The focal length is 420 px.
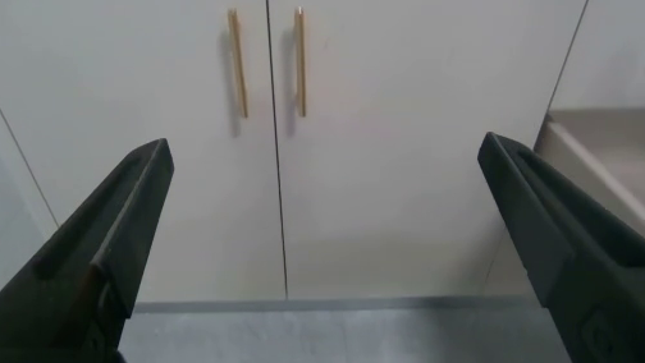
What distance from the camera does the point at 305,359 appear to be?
0.884 meters

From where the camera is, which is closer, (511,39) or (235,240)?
(511,39)

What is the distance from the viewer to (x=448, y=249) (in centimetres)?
80.6

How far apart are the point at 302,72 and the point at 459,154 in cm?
29.1

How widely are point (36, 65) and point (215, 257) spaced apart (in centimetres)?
42.8

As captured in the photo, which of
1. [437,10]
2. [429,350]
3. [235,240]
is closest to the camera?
[437,10]

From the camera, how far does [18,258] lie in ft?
2.166

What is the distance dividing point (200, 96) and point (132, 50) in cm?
10.4

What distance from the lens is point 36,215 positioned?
0.688 metres

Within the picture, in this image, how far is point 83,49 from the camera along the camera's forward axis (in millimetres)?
521

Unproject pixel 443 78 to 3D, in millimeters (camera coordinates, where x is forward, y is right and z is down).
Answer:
(583, 165, -142)

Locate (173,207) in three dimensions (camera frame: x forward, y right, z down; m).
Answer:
(0.697, -0.253, 0.044)

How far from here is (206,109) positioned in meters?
0.587

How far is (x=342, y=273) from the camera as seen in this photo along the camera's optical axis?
0.832 m

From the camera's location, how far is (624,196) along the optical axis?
20.60 inches

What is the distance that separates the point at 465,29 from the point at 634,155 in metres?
0.492

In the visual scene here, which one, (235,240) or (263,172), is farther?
(235,240)
